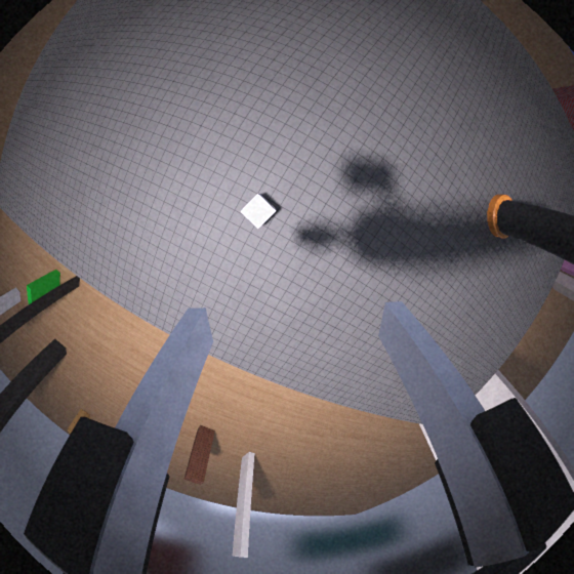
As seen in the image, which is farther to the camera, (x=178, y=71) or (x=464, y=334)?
(x=464, y=334)

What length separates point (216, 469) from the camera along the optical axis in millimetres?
1905

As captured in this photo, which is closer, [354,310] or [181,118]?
[181,118]

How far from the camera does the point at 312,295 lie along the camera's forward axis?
37.2 cm

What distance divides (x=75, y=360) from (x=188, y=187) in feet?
6.819

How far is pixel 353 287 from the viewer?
1.208 ft

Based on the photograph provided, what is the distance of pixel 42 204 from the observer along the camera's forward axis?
27.8cm

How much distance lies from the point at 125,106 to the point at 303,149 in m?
0.320

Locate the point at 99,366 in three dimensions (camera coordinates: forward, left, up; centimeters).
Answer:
(130.5, 145.8, -61.9)

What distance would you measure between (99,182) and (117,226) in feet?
0.299

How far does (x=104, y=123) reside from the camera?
239 mm

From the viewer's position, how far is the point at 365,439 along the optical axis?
5.427 feet

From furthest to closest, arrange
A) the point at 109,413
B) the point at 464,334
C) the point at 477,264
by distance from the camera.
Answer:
the point at 109,413
the point at 464,334
the point at 477,264

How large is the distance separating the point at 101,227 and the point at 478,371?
3.214ft

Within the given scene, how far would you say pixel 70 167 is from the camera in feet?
0.854

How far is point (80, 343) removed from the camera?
48.28 inches

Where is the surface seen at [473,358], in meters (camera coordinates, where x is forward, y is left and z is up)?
(0.455, -0.498, -0.191)
